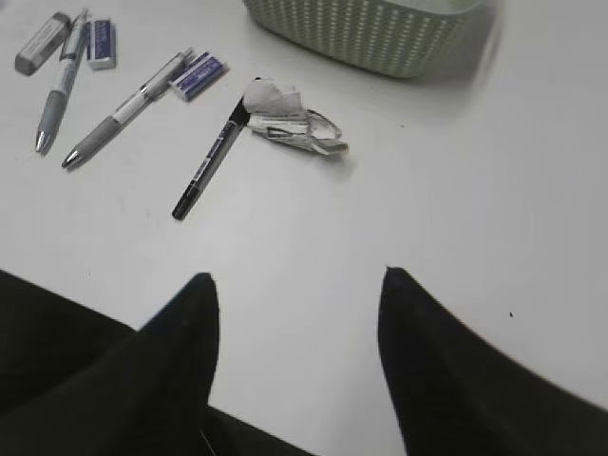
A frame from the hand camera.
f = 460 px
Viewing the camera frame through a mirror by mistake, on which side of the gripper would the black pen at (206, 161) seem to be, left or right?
right
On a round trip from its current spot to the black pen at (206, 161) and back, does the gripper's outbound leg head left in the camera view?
yes
